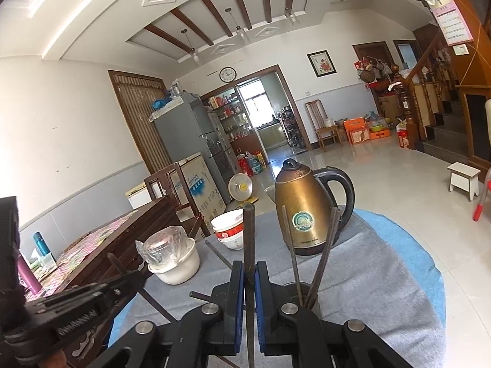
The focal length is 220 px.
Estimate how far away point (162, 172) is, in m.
1.727
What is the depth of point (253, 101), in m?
4.392
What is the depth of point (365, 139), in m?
3.485
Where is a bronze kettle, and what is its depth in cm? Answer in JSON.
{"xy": [302, 188], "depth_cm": 48.5}
